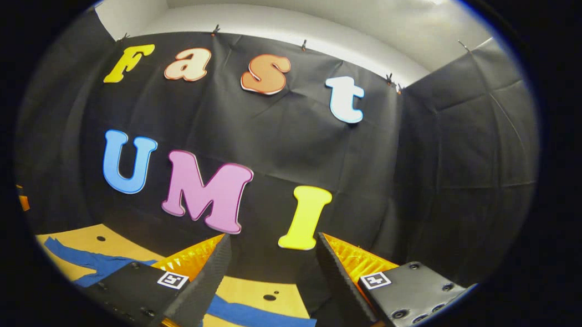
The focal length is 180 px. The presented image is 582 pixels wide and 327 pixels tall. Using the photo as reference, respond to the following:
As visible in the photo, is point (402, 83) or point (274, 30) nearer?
point (274, 30)

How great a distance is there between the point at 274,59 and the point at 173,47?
540 millimetres

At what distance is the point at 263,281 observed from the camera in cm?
65.6

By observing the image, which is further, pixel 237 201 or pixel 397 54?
pixel 397 54

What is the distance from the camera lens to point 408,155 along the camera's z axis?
736 mm

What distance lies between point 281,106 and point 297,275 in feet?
2.843

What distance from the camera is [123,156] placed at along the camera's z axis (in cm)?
52.4

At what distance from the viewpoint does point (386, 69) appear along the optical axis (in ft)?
2.956

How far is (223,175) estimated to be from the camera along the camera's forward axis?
61.7 cm

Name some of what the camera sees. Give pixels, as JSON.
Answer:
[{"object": "yellow wooden counter", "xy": [84, 238]}]

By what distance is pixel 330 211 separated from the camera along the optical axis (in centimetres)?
70.6

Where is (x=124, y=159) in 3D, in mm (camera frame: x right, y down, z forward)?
(-730, -16, 526)

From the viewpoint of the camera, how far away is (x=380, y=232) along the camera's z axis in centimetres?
73.6

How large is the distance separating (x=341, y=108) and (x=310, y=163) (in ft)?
1.027

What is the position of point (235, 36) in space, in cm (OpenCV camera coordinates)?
(-25.2, -71.2, 62.8)

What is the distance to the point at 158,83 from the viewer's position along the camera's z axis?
55.0 cm

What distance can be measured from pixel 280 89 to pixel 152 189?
2.356ft

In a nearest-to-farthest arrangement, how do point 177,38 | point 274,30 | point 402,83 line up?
point 177,38 < point 274,30 < point 402,83
